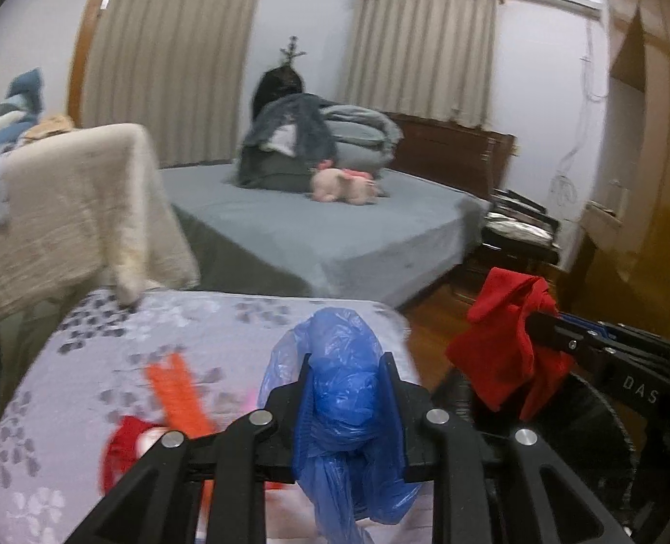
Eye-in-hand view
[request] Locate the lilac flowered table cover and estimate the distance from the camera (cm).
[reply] (232,323), 42.3 centimetres
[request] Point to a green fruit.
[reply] can't see any green fruit
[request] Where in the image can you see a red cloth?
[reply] (502,343)
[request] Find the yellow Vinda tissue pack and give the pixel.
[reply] no yellow Vinda tissue pack in view
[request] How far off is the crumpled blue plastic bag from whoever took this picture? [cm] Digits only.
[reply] 10.5
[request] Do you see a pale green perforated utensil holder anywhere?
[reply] no
